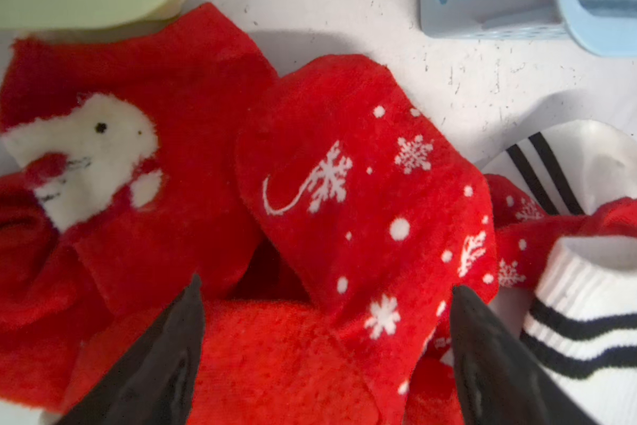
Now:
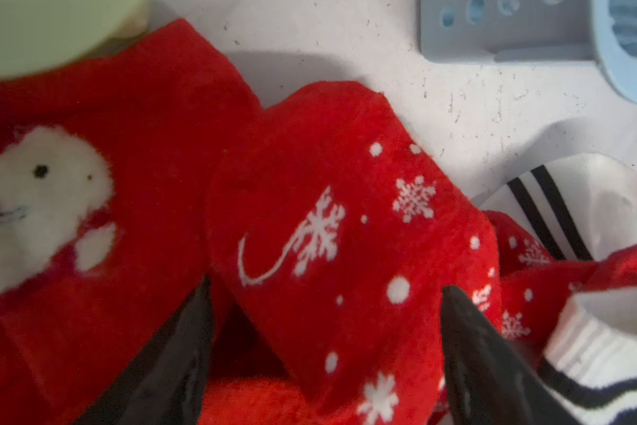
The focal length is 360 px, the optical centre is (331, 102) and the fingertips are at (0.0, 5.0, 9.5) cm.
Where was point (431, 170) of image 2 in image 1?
[429, 130]
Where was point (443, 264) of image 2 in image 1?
[439, 208]
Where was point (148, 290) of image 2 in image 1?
[189, 224]
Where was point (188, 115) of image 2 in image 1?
[217, 84]
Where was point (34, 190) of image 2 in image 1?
[96, 142]
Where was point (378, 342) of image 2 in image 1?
[383, 271]
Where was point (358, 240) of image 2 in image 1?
[364, 186]
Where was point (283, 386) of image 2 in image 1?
[302, 308]
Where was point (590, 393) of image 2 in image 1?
[576, 325]
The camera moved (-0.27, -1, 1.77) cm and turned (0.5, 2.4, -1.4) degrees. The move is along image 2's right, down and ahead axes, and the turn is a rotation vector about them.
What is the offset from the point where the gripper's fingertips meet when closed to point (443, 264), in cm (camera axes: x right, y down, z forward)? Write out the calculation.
Same point in image 1: (439, 208)
Lens distortion: small
With the camera's turn undone = (439, 208) rotated by (-0.5, -2.4, 1.4) degrees = (420, 213)
Disparity in y = 213 − 264 = -51 px
Pixels from centre = 213 − 102 = 111 px
Depth = (focal length × move down − pixels from centre × move ahead) / disparity = (360 × (-1) − 111 × 1.77) / (-51) = (-360 − 196.47) / (-51) = -556.47 / (-51) = 10.9 cm
Right of the camera ≈ 3.4 cm
Down from the camera ≈ 4.6 cm
Offset = (right, down, depth) − fingertips = (3.4, 4.6, 10.9) − (0.0, 5.0, 9.5) = (3.4, -0.4, 1.4) cm
Would the fingertips close on that exact spot? maybe
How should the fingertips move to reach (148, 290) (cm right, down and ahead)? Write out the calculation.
Same point in image 1: (189, 224)
Lens distortion: small
With the camera's turn undone = (189, 224) rotated by (-0.5, -2.4, 1.4) degrees = (168, 226)
Disparity in y = 226 − 290 = -64 px
Pixels from centre = 226 − 102 = 124 px
Depth = (focal length × move down − pixels from centre × move ahead) / disparity = (360 × (-1) − 124 × 1.77) / (-64) = (-360 − 219.48) / (-64) = -579.48 / (-64) = 9.1 cm
Right of the camera ≈ -4.6 cm
Down from the camera ≈ 4.4 cm
Offset = (right, down, depth) − fingertips = (-4.6, 4.4, 9.1) − (0.0, 5.0, 9.5) = (-4.6, -0.6, -0.4) cm
Would the fingertips close on that exact spot? maybe
